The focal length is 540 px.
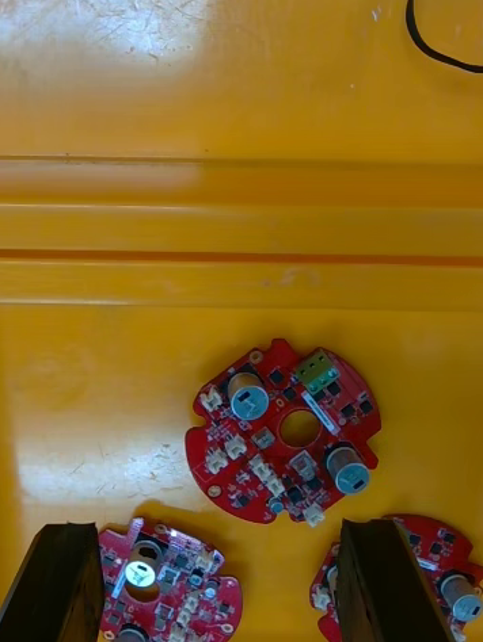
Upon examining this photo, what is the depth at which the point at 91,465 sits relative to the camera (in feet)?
0.873

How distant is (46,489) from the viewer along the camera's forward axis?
27.2 cm

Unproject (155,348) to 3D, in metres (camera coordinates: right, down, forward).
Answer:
(-0.039, 0.012, 0.241)

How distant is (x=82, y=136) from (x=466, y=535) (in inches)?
10.79

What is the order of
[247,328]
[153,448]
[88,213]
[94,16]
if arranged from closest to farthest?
[88,213] → [94,16] → [247,328] → [153,448]

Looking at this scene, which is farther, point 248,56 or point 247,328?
point 247,328

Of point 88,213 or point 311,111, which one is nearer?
point 88,213

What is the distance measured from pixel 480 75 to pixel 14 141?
184 mm

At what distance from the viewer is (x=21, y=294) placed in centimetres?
16.3

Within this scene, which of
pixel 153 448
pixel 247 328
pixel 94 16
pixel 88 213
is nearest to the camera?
pixel 88 213

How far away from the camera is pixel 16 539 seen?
28.5cm

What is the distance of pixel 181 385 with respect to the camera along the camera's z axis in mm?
249

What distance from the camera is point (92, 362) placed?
0.244 meters

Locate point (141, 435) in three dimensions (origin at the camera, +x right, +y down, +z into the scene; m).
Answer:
(-0.048, 0.055, 0.260)

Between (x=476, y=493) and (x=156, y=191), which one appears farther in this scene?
(x=476, y=493)

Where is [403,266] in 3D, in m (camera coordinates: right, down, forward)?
(0.049, -0.017, 0.163)

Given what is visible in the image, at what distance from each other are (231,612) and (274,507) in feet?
0.238

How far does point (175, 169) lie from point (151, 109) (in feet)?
0.086

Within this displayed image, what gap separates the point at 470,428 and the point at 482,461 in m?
0.021

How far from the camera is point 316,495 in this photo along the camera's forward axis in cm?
26.4

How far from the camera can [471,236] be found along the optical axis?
16.0cm

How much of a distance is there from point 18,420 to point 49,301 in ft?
0.379

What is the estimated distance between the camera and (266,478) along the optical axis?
0.253 metres
